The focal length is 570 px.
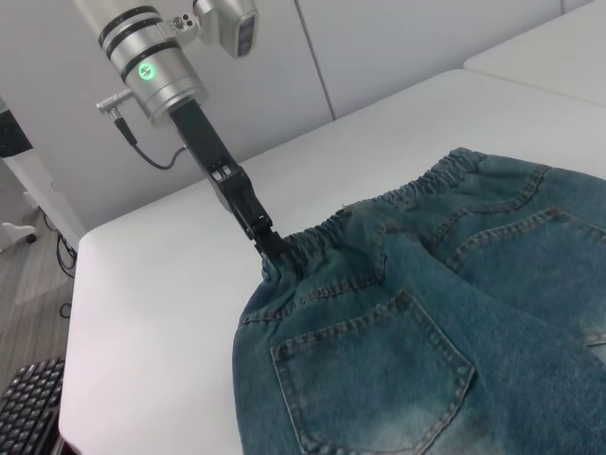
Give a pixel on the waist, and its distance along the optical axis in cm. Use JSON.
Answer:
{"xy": [379, 204], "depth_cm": 55.7}

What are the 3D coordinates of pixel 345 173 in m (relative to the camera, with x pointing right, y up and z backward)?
(0.043, 0.066, -0.688)

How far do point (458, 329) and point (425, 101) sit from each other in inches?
19.29

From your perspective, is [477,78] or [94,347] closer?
[94,347]

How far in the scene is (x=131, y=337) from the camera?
536 mm

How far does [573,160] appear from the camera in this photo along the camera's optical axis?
535mm

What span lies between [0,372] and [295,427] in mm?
1814

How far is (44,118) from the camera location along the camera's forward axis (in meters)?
0.747

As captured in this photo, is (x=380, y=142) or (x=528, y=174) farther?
(x=380, y=142)

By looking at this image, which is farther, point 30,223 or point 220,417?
point 30,223

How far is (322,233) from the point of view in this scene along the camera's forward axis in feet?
1.805

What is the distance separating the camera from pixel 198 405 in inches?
16.81

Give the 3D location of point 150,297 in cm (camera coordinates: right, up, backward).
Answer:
(-16.3, -7.0, -59.1)

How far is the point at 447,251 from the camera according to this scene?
0.472m

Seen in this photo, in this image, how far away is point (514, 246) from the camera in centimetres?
44.8

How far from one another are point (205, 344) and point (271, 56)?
1.521 feet

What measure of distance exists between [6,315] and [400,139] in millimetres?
1999

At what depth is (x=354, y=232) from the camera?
0.525m
